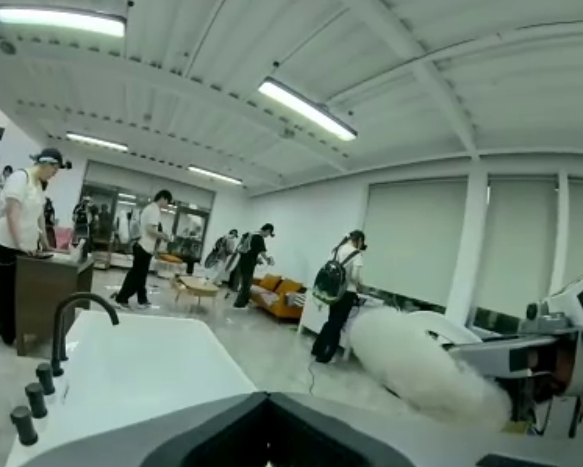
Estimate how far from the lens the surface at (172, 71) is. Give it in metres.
2.23
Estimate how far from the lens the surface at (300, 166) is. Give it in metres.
4.58
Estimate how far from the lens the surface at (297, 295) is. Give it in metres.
3.67
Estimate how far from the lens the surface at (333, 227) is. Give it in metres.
4.12
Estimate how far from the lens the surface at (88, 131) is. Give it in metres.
3.23
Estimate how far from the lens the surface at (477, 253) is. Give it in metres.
2.24
